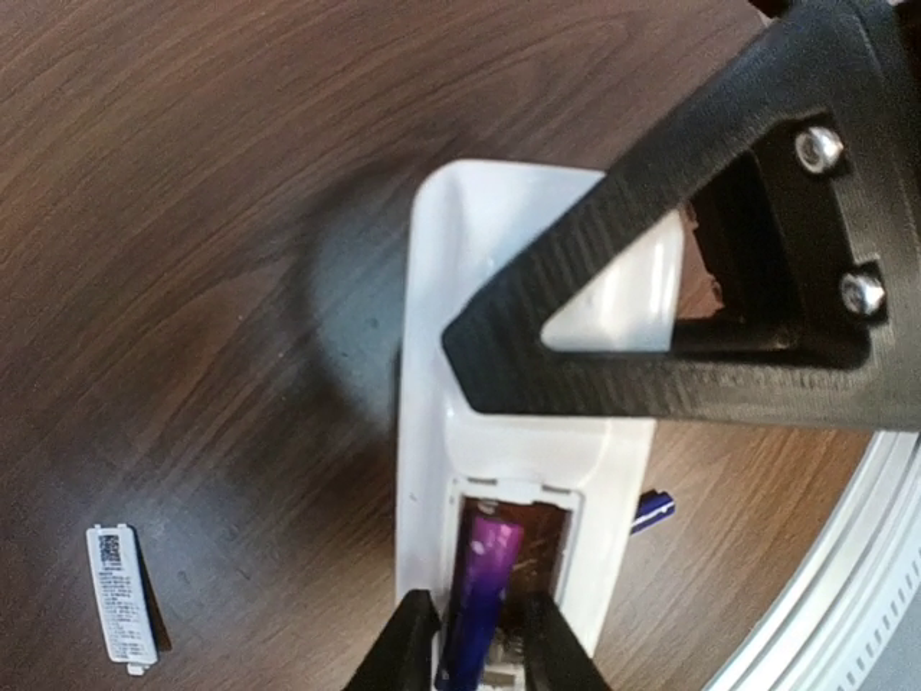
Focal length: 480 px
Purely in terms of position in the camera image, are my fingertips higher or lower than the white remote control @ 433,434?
lower
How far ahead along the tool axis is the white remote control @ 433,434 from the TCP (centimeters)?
1 cm
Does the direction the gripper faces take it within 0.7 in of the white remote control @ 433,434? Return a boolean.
false
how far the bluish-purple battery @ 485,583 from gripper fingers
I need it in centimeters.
1 cm
